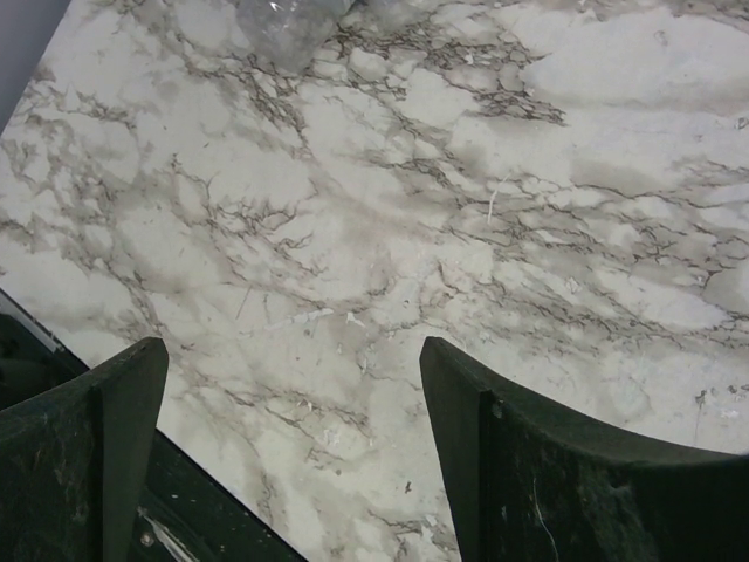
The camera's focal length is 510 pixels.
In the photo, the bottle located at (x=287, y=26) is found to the left of the gripper.
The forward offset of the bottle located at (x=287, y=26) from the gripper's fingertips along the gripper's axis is 395 mm.
